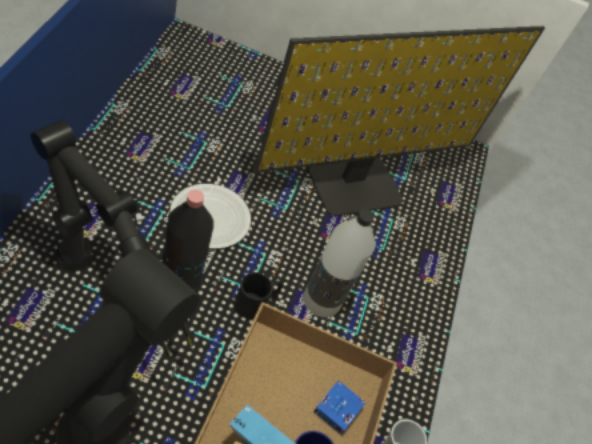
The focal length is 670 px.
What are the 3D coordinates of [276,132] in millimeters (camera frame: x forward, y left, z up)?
(1445, 42, 191)

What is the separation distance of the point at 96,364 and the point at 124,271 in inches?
5.53

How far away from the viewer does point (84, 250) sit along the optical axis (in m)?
1.39

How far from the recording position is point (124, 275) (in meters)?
0.93

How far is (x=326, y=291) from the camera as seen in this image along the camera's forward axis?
139.5 cm

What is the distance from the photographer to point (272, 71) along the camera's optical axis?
1.93m

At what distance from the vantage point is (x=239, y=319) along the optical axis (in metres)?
1.42

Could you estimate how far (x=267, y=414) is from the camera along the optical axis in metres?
1.30

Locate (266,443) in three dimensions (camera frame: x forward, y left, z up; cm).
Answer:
(115.7, 5.3, -38.8)

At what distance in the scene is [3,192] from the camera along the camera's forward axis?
1.33 m

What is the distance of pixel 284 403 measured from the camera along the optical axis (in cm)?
132.1
